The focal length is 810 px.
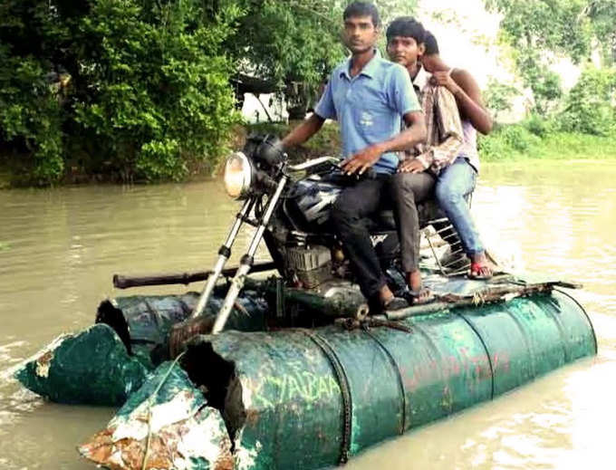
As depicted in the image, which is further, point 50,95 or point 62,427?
point 50,95

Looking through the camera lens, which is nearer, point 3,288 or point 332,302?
point 332,302

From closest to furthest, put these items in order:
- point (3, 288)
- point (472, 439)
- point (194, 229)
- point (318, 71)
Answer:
point (472, 439) < point (3, 288) < point (194, 229) < point (318, 71)

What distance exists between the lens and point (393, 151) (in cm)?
455

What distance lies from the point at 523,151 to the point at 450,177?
22507 mm

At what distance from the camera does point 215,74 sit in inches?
638

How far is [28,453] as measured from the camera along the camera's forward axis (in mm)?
4184

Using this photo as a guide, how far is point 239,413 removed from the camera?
3557 millimetres

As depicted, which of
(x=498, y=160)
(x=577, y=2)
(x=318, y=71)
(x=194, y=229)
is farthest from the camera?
(x=577, y=2)

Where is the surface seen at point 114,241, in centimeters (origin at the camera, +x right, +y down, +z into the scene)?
(-239, 8, 1007)

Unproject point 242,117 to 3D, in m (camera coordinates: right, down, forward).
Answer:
(-1.38, -2.48, 17.14)

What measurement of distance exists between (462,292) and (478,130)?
1303 mm

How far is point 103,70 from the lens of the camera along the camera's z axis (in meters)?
16.2

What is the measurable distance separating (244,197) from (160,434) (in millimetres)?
1451

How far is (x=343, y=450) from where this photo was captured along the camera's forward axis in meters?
3.90

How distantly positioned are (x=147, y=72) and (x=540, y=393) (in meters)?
12.5

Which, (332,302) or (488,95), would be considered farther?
(488,95)

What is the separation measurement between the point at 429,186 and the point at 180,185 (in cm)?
1216

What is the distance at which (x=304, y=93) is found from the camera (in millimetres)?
22797

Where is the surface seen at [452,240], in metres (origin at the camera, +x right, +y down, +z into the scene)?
(0.98, 0.04, 5.54)

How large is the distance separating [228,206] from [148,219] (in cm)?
187

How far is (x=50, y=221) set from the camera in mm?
11758

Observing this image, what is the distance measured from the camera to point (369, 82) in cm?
464
